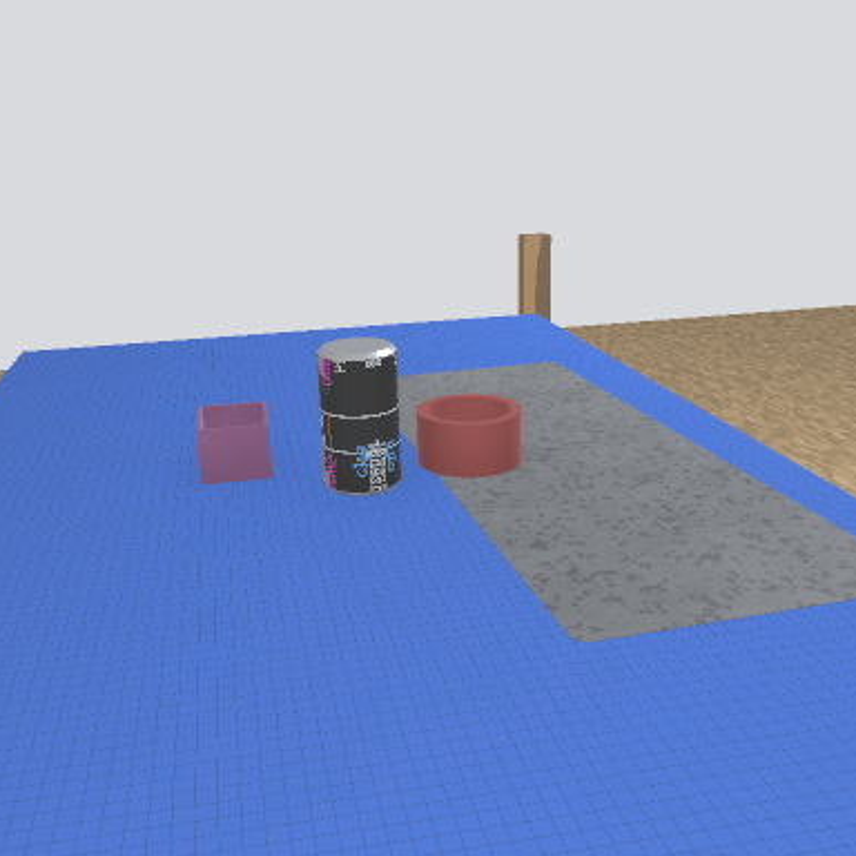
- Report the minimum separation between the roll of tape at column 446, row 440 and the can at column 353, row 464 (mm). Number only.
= 28
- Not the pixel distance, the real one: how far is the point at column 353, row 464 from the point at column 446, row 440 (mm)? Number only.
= 90
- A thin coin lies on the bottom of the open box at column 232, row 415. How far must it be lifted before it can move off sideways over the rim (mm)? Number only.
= 47
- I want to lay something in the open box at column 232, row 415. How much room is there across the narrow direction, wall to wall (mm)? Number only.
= 56
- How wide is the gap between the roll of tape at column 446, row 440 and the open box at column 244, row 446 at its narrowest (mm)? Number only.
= 132
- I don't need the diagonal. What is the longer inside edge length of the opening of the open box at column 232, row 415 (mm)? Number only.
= 69
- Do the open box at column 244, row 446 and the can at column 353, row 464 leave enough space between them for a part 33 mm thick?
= yes
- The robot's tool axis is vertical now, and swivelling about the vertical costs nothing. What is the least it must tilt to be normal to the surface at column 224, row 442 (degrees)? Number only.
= 90
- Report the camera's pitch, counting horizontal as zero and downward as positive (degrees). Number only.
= 18
